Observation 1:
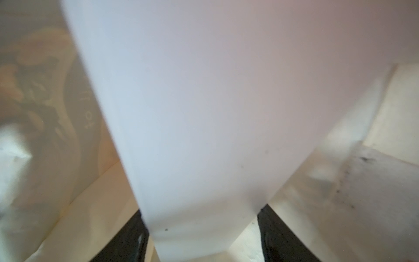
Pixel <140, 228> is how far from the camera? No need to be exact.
3 inches
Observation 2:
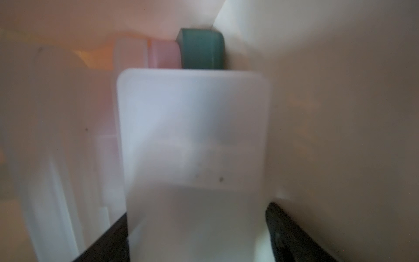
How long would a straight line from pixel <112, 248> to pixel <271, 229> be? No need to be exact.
4 inches
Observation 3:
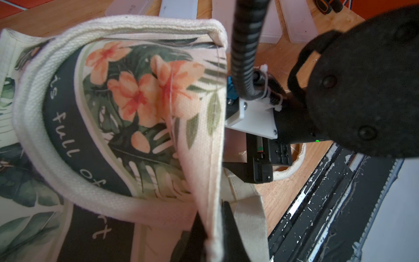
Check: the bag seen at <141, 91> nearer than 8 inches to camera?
yep
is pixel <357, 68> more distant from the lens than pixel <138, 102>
nope
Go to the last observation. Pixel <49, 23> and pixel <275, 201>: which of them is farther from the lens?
pixel <49, 23>
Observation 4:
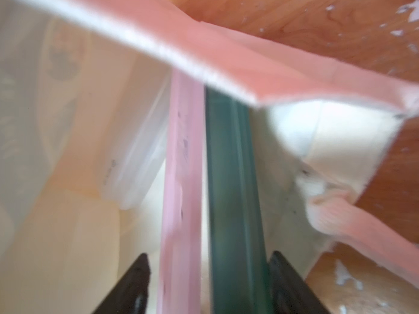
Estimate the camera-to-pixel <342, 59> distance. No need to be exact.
6 inches
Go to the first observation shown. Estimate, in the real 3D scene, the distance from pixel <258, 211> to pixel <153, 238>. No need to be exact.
3 inches
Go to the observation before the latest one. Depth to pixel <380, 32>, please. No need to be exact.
3 inches
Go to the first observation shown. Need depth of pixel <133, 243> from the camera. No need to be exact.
3 inches
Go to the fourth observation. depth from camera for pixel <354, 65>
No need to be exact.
6 inches
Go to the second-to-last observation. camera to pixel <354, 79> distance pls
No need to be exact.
3 inches
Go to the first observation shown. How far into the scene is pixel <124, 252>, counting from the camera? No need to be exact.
3 inches
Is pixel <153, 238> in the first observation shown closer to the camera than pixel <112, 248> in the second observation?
nope
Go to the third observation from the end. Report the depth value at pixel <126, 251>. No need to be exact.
3 inches
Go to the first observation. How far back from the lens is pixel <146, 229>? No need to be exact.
3 inches
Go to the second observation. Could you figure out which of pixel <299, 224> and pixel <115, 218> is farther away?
pixel <115, 218>
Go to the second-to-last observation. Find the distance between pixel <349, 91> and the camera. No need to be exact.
3 inches
